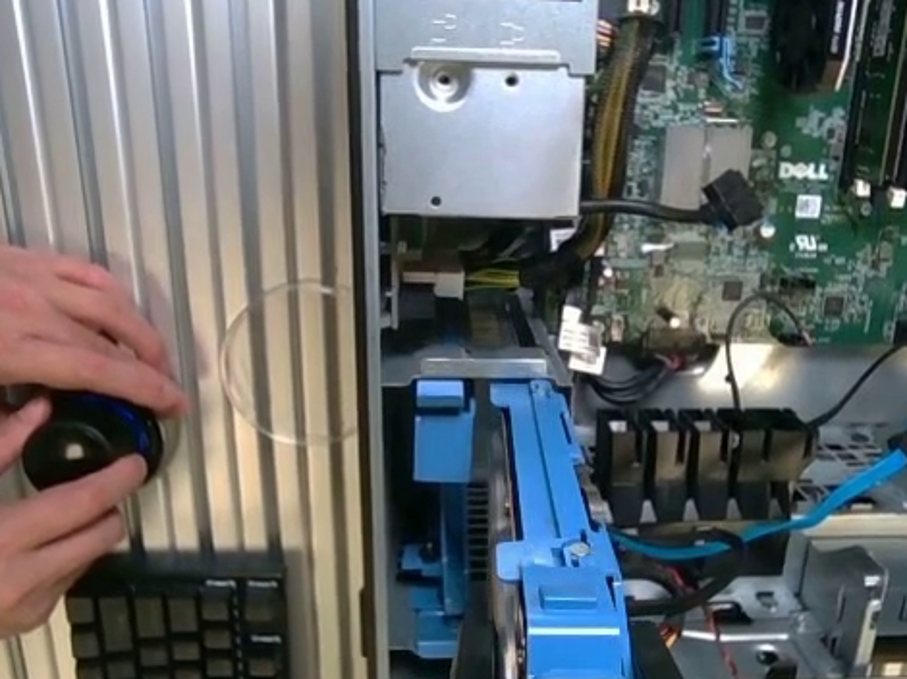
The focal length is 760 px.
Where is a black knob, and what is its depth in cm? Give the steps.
Location: (93, 431)
Edges: (93, 394), (93, 471)
Apparent size = 471 - 394 = 77 px
Real size ≈ 3.9 cm
Depth = focal length × real size / apparent size = 760 × 3.9 / 77 = 38.5 cm
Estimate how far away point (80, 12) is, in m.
0.37
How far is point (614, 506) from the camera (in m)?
0.35
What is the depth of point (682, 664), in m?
0.32
